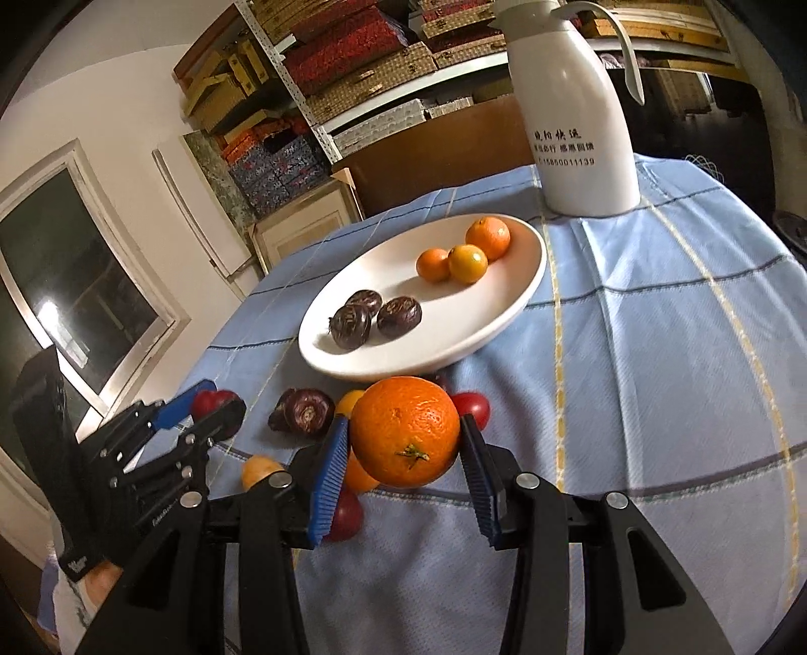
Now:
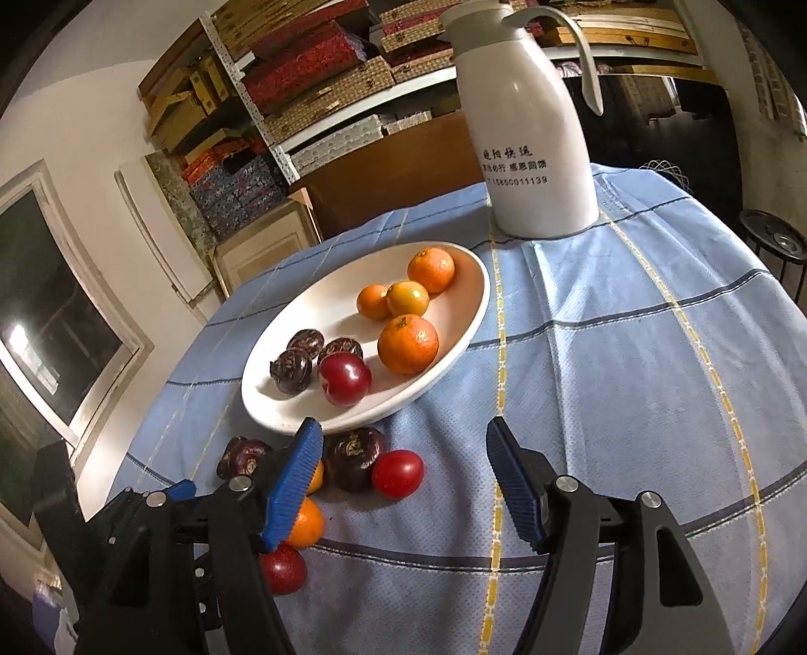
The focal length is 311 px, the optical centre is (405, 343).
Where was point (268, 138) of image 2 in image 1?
[310, 119]
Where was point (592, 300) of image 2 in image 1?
[637, 271]
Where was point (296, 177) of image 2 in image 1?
[339, 157]
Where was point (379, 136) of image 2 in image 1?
[421, 120]
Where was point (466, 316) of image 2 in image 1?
[524, 279]
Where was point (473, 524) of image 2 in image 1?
[538, 462]
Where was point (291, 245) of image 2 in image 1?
[333, 223]
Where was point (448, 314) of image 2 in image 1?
[505, 278]
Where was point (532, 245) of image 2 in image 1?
[580, 222]
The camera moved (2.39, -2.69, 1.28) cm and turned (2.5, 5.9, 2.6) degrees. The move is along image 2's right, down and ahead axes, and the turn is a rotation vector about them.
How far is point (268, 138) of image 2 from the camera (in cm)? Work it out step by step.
Match in image 1: (310, 119)
Lens distortion: too large to triangulate
Depth ≈ 97.2 cm
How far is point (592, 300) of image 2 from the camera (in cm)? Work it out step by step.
Match in image 1: (637, 271)
Lens distortion: too large to triangulate
Depth ≈ 22.4 cm
